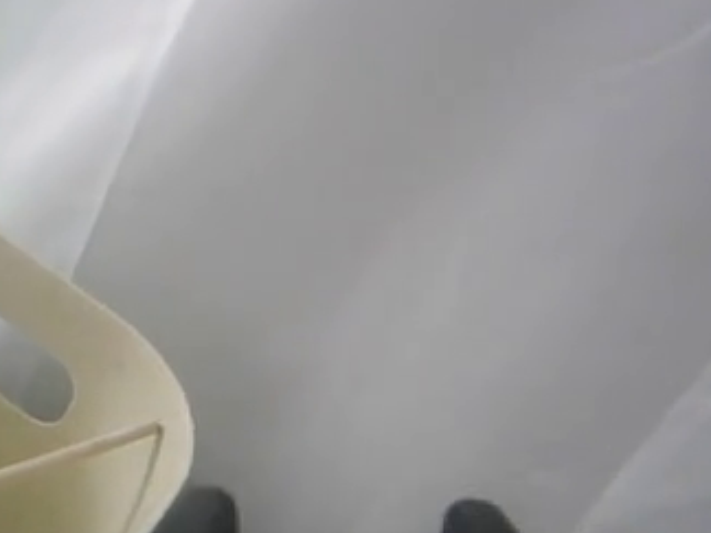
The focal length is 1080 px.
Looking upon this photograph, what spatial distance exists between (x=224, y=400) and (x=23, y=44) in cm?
17.7

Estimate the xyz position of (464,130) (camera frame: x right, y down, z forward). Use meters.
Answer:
(0.040, -0.050, 0.399)

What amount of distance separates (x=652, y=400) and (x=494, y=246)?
8.1 cm

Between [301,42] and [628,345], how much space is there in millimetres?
167

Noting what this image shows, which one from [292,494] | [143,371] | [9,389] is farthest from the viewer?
[292,494]

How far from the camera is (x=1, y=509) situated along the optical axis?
367 millimetres

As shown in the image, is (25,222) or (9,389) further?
(25,222)

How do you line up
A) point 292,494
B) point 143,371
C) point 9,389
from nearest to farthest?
point 143,371
point 9,389
point 292,494

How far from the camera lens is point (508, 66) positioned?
15.30 inches

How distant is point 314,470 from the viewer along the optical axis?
0.46m

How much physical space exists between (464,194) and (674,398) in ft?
0.35

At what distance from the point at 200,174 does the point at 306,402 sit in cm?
10.5

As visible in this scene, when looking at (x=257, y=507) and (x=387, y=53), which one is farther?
(x=257, y=507)

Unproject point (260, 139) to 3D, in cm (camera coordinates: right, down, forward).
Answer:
(-3.8, -5.0, 42.5)

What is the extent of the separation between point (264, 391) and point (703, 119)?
20.7 centimetres

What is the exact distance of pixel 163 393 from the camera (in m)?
0.34

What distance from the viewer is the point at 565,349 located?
407 mm

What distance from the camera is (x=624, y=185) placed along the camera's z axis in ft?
1.26

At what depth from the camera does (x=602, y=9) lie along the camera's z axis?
0.37 m

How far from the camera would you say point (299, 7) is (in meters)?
0.41

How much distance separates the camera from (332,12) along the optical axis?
0.41 m

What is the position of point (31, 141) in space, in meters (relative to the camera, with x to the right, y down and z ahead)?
(-0.141, -0.055, 0.473)
